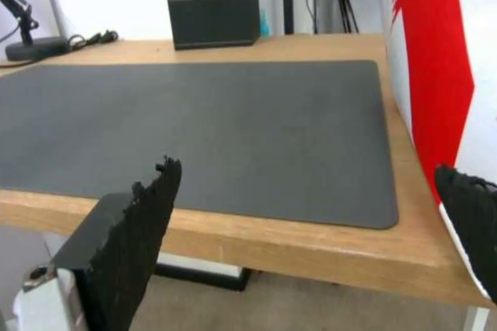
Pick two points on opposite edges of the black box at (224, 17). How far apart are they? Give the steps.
Actual size ~ 21.5 cm
Edge pixels: (170, 21), (258, 15)
Apparent size = sqrt((258 - 170)**2 + (21 - 15)**2) = 88 px
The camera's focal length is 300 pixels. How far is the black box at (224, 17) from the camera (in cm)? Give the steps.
Distance = focal length * actual size / apparent size = 300 * 21.5 / 88 = 73.3 cm
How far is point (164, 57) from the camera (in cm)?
70.9
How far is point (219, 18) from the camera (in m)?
0.72
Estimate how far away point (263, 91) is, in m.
0.47
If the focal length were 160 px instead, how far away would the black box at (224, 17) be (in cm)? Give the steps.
Distance = focal length * actual size / apparent size = 160 * 21.5 / 88 = 39.1 cm
